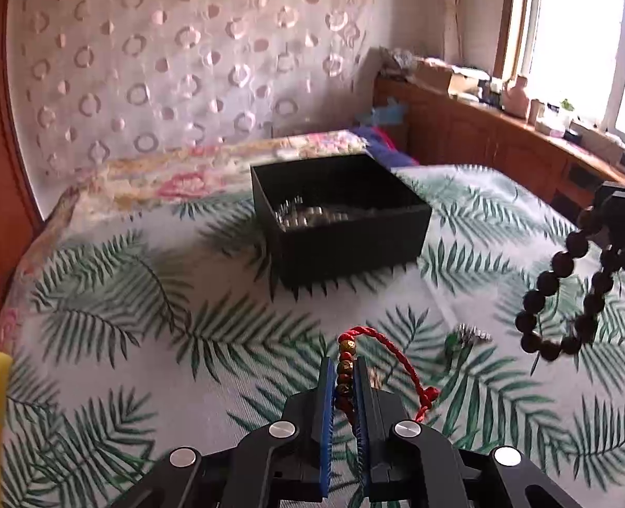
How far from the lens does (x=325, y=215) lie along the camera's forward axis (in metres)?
0.309

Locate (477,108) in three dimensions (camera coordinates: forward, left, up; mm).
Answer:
(1366, -812, 771)

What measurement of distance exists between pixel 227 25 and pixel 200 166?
3.603ft

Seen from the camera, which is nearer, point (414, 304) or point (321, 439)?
point (321, 439)

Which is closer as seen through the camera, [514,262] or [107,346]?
[107,346]

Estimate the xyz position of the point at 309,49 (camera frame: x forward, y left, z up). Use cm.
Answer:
(180.7, 5.2, 134.7)

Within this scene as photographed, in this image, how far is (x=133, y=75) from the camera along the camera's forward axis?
4.930 feet

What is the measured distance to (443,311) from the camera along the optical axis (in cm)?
23.5

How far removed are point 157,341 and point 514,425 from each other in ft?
0.840

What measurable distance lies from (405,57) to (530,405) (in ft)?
7.425

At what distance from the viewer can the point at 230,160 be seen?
1.255 metres

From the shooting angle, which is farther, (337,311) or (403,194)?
(403,194)

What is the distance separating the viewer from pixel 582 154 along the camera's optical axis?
98.5cm

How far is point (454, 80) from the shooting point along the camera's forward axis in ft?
4.895

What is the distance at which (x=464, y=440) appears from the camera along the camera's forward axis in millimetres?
151

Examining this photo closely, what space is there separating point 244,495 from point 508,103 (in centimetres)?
192.5

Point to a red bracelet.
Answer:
(397, 370)

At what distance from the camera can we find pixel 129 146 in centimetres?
174.7
